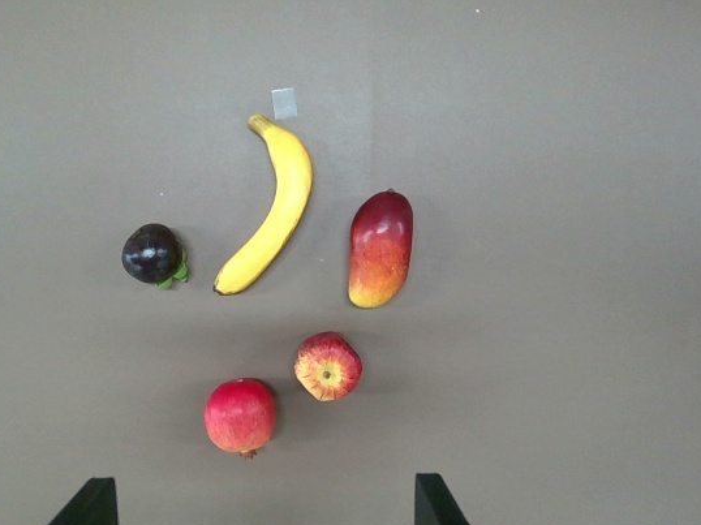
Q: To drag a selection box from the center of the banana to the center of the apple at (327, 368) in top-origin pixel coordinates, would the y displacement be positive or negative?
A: Positive.
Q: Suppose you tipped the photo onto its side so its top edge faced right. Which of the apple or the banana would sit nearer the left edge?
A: The apple.
